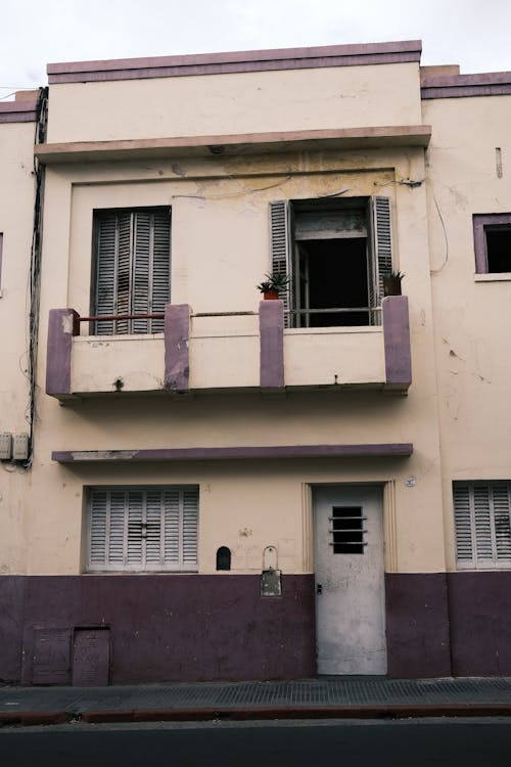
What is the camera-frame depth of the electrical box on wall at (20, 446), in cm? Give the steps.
Opposite edges: (20, 433), (20, 462)
Actual size across the line of sight ≈ 41.5 cm
Size in the image = 462 − 433 = 29 px
Focal length ≈ 760 px
Depth = focal length × actual size ÷ size in the image = 760 × 41.5 ÷ 29 = 1087.6 cm
